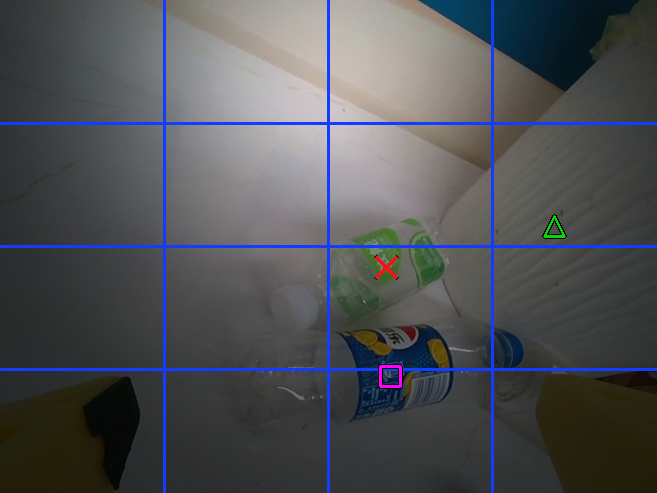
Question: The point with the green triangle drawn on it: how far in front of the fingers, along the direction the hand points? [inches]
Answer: 7.7 in.

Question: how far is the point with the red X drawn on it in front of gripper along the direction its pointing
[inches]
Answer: 7.4 in.

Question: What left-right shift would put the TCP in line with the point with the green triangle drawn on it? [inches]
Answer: 6.2 in right.

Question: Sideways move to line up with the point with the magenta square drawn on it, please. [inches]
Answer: 1.4 in right.

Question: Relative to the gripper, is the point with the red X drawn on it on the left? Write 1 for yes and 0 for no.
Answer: 0

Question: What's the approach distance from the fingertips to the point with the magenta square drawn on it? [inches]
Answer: 4.7 in.

